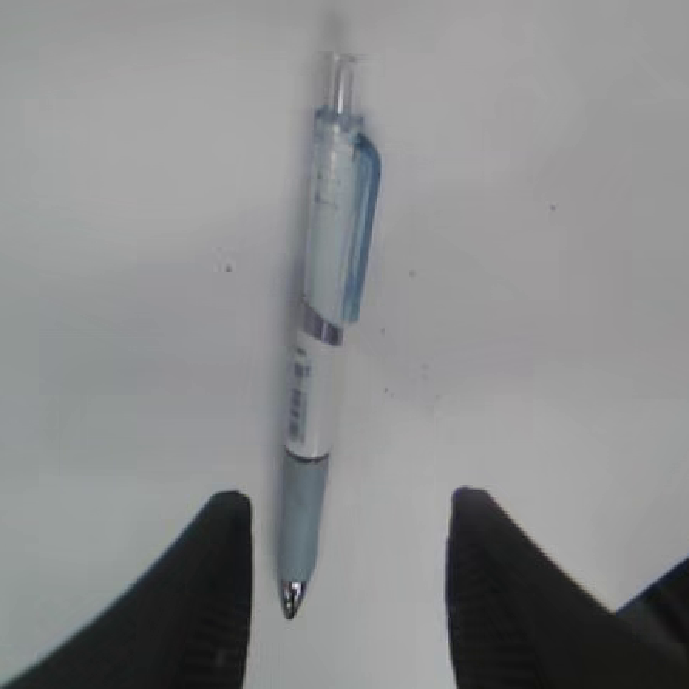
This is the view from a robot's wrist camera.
Up or down, going by the wrist camera, to point the end effector at the pen at 322,325? Reply in plain English.
Answer: Up, in its own frame.
How far forward must the end effector still travel before its fingertips draw level with the pen at 322,325? Reply in plain English.
Answer: I'd say 0.07 m.
